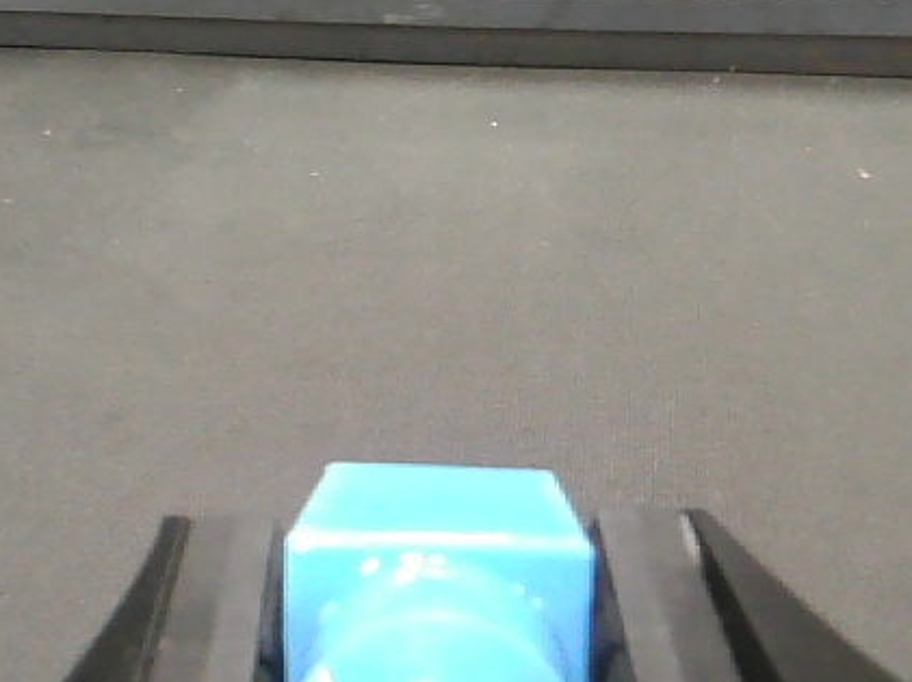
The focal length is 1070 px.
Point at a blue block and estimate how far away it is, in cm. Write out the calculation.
Pixel: (436, 566)
Endpoints: (285, 647), (592, 655)
Span in the image = √((592 - 285)² + (655 - 647)²) = 307 px
Actual span ≈ 2.9 cm
Distance from the camera = focal length · actual span / span in the image = 1070 · 2.9 / 307 = 10.1 cm
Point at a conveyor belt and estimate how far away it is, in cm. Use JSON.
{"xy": [432, 252], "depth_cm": 79.2}
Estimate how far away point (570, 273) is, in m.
0.761
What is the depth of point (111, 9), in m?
1.073
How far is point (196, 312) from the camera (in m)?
0.742
